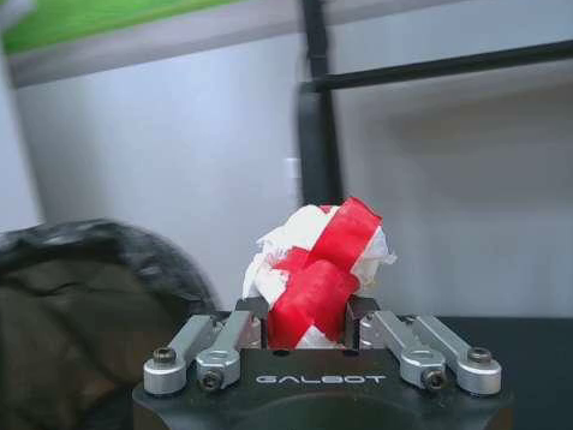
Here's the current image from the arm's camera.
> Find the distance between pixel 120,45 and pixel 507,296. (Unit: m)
1.012 m
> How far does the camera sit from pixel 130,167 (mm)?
1172 mm
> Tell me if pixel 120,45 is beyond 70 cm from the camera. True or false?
True
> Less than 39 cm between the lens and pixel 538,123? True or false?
False
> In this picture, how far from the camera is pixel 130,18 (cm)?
105.6 cm
